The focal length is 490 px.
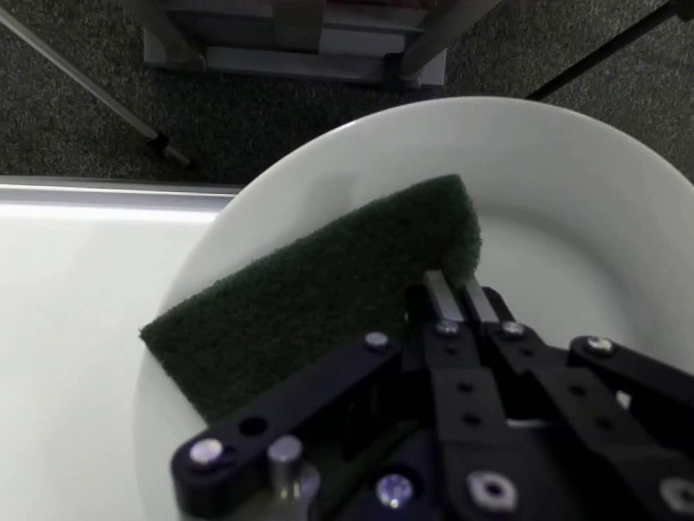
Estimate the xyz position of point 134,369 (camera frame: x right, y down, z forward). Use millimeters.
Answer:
(-84, 43, 193)

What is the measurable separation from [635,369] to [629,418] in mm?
30

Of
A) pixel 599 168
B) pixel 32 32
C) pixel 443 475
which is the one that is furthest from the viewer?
pixel 32 32

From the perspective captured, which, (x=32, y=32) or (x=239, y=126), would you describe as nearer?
(x=32, y=32)

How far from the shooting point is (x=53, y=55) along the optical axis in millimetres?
657

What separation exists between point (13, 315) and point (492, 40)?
1.086m

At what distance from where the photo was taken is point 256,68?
97.5 centimetres

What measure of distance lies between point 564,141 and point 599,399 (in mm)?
108

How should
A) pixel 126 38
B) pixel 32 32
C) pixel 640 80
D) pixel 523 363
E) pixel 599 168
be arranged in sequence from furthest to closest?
pixel 640 80
pixel 126 38
pixel 32 32
pixel 599 168
pixel 523 363

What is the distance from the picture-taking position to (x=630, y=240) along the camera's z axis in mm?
188

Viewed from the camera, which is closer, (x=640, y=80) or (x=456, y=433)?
(x=456, y=433)

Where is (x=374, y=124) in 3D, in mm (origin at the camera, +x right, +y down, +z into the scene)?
(9, -45, 163)

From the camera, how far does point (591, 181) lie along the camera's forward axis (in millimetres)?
180

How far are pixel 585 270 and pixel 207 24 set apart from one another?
859 millimetres

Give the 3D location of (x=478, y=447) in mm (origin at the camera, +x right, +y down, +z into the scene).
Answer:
(21, 30, 79)

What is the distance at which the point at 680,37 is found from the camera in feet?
3.589

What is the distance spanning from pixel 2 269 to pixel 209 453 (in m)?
0.148

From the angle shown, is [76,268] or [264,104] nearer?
[76,268]

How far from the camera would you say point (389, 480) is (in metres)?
0.080

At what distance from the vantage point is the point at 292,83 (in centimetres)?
103.0

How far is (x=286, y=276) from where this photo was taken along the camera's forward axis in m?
0.166

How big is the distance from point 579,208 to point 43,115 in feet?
3.638

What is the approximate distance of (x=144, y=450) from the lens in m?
0.174
